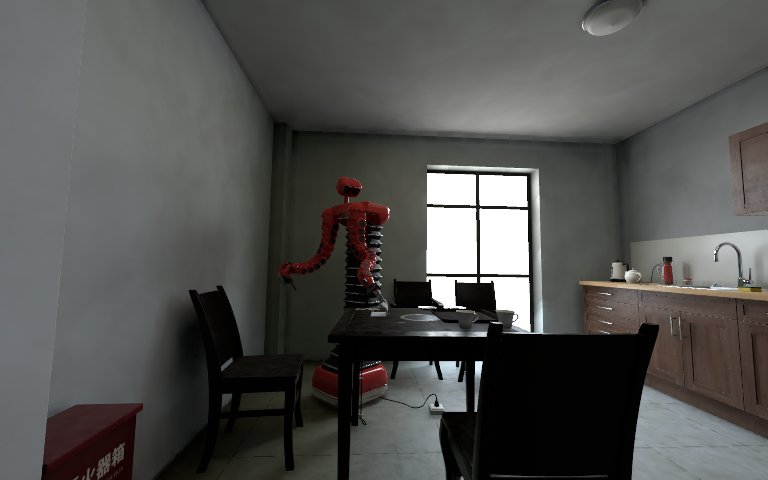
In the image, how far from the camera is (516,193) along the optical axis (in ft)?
13.391

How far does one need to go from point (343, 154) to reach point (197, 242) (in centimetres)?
217.5

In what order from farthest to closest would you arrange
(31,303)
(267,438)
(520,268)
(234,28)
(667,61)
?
1. (520,268)
2. (667,61)
3. (234,28)
4. (267,438)
5. (31,303)

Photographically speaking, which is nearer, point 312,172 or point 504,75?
point 504,75

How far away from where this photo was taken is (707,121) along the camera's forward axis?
288.9cm

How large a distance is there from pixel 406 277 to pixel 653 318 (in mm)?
2260

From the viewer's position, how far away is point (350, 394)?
4.515 ft

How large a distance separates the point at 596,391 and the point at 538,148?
3.675m

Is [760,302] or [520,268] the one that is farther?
[520,268]

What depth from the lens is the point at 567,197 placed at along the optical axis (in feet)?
12.793

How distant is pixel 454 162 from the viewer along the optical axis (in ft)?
12.567

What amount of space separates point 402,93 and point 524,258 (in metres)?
2.486

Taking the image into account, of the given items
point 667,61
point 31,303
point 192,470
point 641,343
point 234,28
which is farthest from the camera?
point 667,61

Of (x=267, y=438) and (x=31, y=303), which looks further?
(x=267, y=438)

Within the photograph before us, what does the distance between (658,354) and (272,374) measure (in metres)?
3.070

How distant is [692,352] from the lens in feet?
7.910

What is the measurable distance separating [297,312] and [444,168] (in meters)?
2.414

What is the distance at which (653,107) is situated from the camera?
3.092 meters

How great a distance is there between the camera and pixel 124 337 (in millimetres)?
1338

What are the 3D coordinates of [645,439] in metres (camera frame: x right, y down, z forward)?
(1.616, 1.233, 1.989)

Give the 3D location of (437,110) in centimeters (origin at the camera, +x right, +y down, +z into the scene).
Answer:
(53.3, -128.9, 320.6)

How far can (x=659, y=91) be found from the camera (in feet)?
9.233

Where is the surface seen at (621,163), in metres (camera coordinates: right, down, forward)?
(2.878, -0.927, 3.902)
